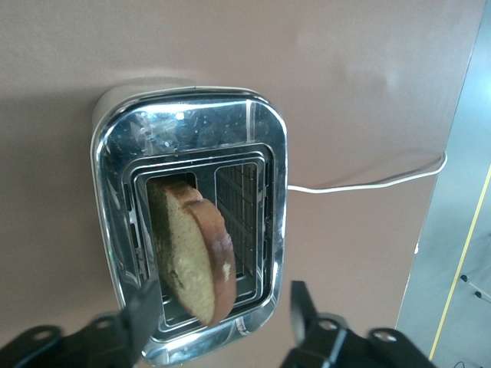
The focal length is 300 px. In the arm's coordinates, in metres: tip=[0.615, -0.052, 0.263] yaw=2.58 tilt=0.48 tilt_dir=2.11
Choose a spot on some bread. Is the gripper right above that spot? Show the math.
Bread: pixel (192, 238)
Where the gripper would land: (209, 264)
Gap right in the picture ≈ -0.005 m
Gap up in the picture ≈ 0.011 m
Picture right, in the arm's axes = (cos(yaw), sin(yaw)) = (cos(2.58), sin(2.58)) = (-0.846, 0.533)
Picture up, in the arm's axes = (-sin(yaw), cos(yaw)) = (-0.533, -0.846)
Move = gap right × picture right + gap up × picture up = -0.005 × (-0.846, 0.533) + 0.011 × (-0.533, -0.846) = (-0.002, -0.012) m
Goal = tip + move = (0.615, -0.052) + (-0.002, -0.012) = (0.613, -0.064) m
Distance to move = √((-0.002)² + (-0.012)²) = 0.012 m
Lined up (within 0.02 m)? 0.012 < 0.02, so yes
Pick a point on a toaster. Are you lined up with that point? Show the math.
Toaster: pixel (215, 138)
Where the gripper would land: (209, 264)
Gap right in the picture ≈ 0.026 m
Gap up in the picture ≈ 0.072 m
Picture right, in the arm's axes = (cos(yaw), sin(yaw)) = (cos(2.58), sin(2.58)) = (-0.846, 0.533)
Picture up, in the arm's axes = (-sin(yaw), cos(yaw)) = (-0.533, -0.846)
Move = gap right × picture right + gap up × picture up = 0.026 × (-0.846, 0.533) + 0.072 × (-0.533, -0.846) = (-0.060, -0.047) m
Goal = tip + move = (0.615, -0.052) + (-0.060, -0.047) = (0.555, -0.099) m
Distance to move = √((-0.060)² + (-0.047)²) = 0.076 m
Lined up (within 0.02 m)? 0.076 ≥ 0.02, so no
